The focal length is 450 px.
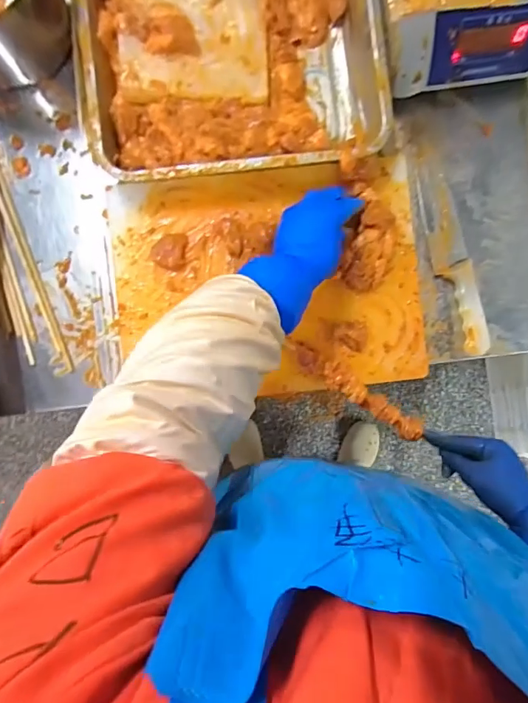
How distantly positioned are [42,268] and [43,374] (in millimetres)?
134

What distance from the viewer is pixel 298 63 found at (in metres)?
0.600

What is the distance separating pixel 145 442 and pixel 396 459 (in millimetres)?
1207

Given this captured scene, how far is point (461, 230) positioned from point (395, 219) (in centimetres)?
8.9

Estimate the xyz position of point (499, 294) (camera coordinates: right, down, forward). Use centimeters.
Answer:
(30.7, -7.1, 57.2)

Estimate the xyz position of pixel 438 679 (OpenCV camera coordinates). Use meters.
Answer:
(0.072, 0.136, 0.168)

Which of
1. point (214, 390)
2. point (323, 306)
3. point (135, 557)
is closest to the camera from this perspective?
point (135, 557)

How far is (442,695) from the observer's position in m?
0.164

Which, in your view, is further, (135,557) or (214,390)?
(214,390)

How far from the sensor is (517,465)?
1.482ft

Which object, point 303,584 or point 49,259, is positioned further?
point 49,259

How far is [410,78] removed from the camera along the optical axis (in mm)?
547

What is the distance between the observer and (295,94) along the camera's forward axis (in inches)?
23.35

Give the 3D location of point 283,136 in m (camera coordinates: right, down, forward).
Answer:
(0.026, -0.261, 0.582)

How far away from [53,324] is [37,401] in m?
0.100

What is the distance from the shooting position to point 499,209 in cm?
56.9

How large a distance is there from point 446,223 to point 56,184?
49.5 cm

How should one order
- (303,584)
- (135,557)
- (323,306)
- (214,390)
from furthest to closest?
1. (323,306)
2. (214,390)
3. (135,557)
4. (303,584)

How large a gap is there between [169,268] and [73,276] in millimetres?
130

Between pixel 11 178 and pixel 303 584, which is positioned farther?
pixel 11 178

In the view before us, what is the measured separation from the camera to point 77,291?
1.966 feet

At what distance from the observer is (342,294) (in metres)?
0.559

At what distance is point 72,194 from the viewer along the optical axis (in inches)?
24.08
